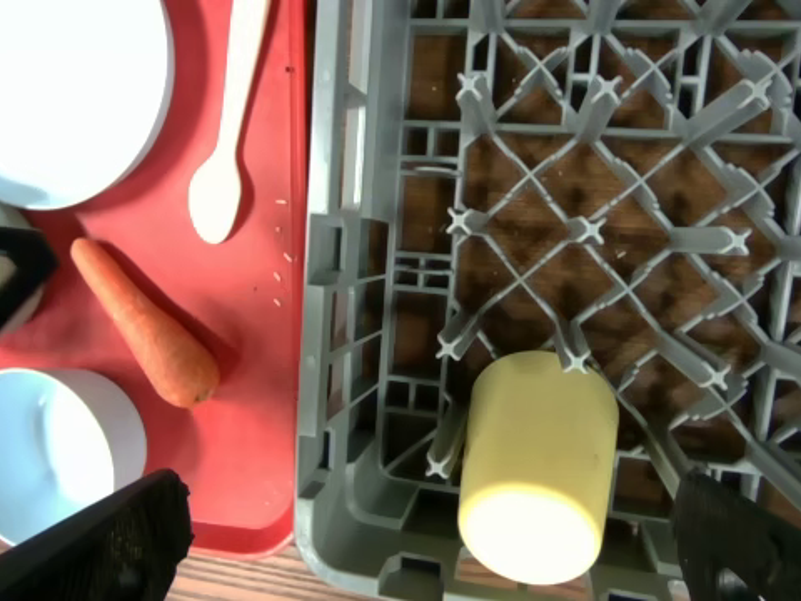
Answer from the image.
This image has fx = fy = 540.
Q: As a shutter curtain closes across the frame starting from the right, which is hidden last, the carrot or the yellow cup?
A: the carrot B: the yellow cup
A: A
Q: Dragging a cursor across the photo from the right edge to the left edge, which would it pass first, the carrot or the yellow cup?
A: the yellow cup B: the carrot
A: A
